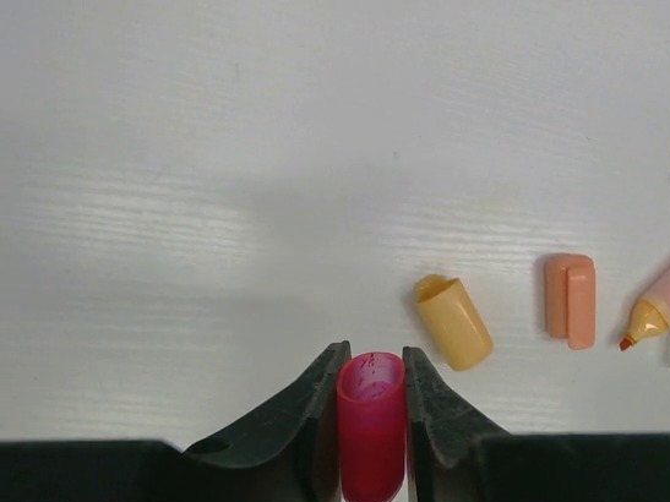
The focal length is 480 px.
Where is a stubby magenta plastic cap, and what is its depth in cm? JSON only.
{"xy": [371, 447], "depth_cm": 11.3}
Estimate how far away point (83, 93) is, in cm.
18.7
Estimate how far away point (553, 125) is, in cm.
22.9
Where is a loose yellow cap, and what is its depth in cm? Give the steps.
Pixel: (453, 322)
Endpoints: (426, 275), (477, 364)
Span in the image = sqrt((477 - 426)^2 + (364 - 275)^2) = 103 px
Actual span ≈ 4.7 cm
Depth = focal length * actual span / span in the image = 480 * 4.7 / 103 = 21.9 cm
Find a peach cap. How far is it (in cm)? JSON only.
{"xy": [571, 299], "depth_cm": 22.8}
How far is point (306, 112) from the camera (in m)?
0.20
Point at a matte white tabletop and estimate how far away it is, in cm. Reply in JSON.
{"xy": [183, 184], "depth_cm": 19.9}
